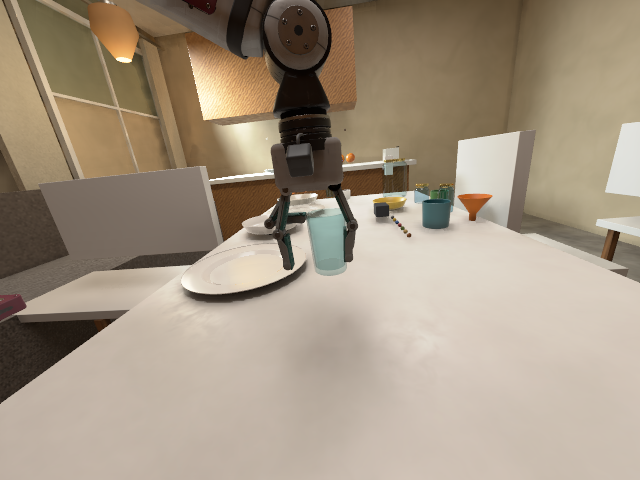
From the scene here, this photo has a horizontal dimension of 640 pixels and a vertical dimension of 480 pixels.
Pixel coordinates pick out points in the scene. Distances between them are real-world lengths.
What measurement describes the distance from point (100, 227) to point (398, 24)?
14.097 feet

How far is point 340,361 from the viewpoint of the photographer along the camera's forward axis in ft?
1.057

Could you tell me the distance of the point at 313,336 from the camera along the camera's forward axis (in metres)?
0.373

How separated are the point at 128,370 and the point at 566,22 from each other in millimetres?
4553

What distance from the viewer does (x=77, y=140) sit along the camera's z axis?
8.189 feet

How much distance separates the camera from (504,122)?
3.703m

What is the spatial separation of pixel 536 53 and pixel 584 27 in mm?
637

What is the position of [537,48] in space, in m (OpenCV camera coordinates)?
(2.728, -2.402, 3.075)

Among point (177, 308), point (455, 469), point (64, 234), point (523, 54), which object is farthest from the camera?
point (523, 54)

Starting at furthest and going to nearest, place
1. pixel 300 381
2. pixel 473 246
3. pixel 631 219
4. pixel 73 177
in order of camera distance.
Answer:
pixel 73 177 > pixel 631 219 > pixel 473 246 > pixel 300 381

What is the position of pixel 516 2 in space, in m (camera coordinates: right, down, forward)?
(2.613, -3.158, 3.260)

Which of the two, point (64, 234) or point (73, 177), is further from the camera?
point (73, 177)

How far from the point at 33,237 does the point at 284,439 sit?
2.408m

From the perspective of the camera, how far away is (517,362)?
0.964 ft

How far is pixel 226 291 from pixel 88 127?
337.1cm

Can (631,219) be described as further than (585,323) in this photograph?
Yes

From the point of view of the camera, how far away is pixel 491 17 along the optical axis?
3327 millimetres

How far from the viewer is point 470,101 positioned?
3.650m

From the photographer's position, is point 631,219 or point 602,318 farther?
point 631,219

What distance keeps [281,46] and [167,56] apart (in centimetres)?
494.5

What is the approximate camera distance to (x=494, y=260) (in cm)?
55.5

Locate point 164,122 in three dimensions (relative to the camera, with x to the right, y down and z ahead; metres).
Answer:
(-2.238, -1.691, 3.528)

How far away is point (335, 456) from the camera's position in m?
0.220
